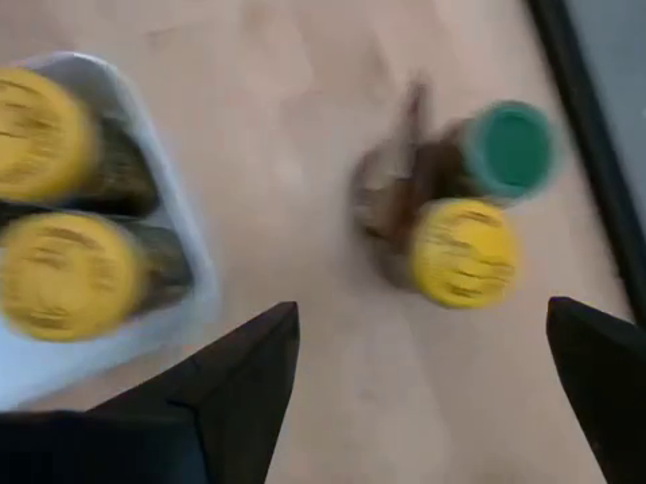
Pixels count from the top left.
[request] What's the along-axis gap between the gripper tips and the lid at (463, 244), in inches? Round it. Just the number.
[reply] 3
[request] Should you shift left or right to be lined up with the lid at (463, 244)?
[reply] right
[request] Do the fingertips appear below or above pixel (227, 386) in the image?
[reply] above
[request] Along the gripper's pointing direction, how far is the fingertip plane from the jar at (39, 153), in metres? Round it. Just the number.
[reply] 0.06
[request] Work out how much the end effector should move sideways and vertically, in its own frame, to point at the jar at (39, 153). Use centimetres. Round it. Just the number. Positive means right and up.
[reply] [-13, 3]
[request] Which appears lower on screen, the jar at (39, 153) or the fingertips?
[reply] the fingertips
